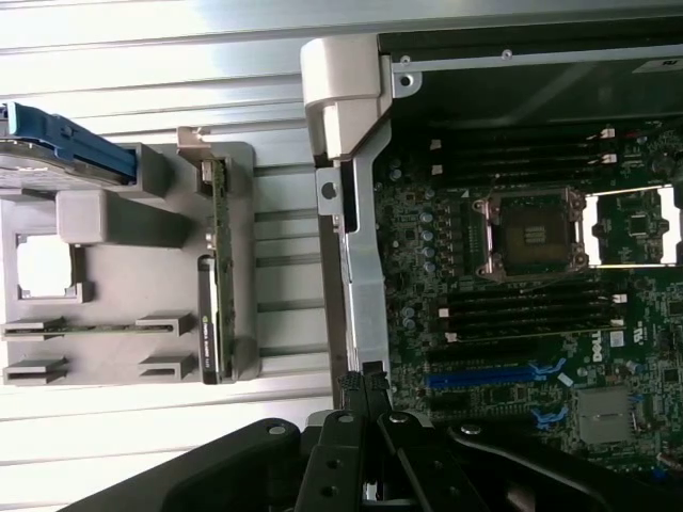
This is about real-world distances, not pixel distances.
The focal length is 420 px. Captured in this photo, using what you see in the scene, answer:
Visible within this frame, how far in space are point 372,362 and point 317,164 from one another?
19.4 centimetres

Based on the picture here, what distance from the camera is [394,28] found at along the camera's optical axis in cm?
36.9

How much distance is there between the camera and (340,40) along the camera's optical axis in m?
0.201

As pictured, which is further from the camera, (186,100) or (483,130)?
(186,100)

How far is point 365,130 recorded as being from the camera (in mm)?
205

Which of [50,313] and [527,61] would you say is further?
[50,313]

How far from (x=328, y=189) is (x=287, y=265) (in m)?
0.162

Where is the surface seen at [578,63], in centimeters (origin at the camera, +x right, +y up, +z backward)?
(12.1, 10.1, -21.1)

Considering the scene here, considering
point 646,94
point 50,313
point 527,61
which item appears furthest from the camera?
point 50,313

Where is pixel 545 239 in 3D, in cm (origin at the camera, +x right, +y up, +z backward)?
(17.4, 1.8, -35.4)

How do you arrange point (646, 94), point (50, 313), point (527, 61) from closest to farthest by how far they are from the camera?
1. point (527, 61)
2. point (646, 94)
3. point (50, 313)

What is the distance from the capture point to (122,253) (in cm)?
36.5

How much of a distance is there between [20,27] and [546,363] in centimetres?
54.4

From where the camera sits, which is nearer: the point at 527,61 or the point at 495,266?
the point at 527,61

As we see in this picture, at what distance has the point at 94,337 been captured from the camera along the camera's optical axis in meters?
0.365

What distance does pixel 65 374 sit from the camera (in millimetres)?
364

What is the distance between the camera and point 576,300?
0.354 meters

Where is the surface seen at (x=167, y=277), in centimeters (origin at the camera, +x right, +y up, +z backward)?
(-15.2, -1.5, -36.6)

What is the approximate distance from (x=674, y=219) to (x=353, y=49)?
0.891ft

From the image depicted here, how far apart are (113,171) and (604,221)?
1.293ft

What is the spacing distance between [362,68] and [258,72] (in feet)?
0.657

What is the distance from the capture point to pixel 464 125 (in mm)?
335

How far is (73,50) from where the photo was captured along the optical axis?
0.367m
